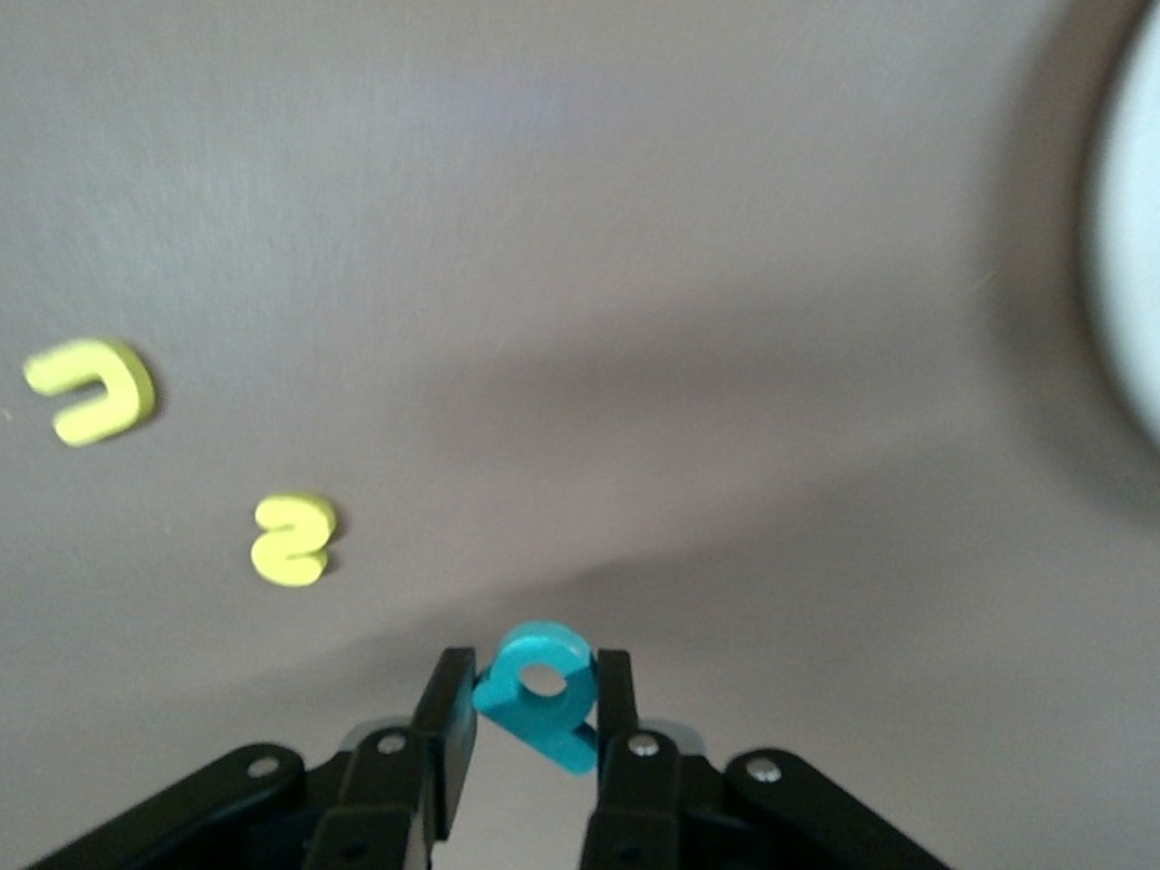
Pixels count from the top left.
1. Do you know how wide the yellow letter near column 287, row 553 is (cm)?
Around 1.7 cm across.
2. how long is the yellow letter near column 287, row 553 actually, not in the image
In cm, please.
Approximately 2.6 cm.
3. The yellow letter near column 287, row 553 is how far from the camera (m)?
It's about 0.189 m away.
